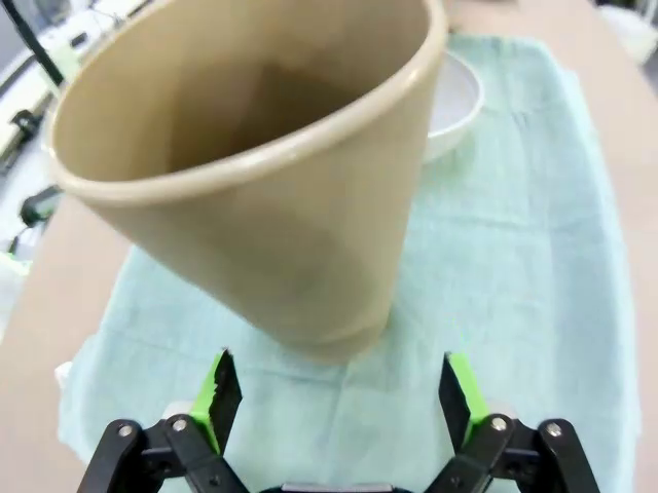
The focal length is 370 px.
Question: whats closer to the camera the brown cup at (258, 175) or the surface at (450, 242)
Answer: the brown cup at (258, 175)

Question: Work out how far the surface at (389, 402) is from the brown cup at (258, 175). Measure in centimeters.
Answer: It's about 15.4 centimetres.

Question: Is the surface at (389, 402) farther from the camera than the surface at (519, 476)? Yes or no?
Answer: Yes

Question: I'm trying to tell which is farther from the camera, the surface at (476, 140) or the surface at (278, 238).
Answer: The surface at (476, 140), it's more distant.

